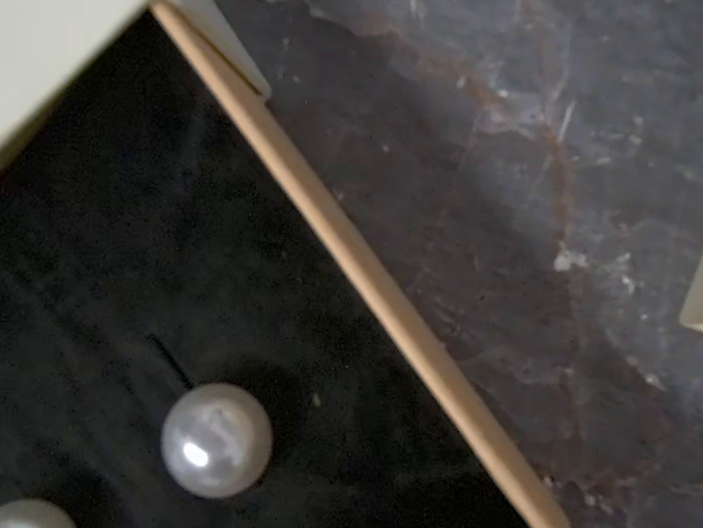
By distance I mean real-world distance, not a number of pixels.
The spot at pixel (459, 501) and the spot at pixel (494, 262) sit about four centimetres from each other.
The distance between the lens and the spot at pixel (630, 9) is ten centimetres.
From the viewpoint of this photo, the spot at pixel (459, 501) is eight centimetres away.
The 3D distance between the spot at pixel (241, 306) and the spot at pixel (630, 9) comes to seven centimetres.
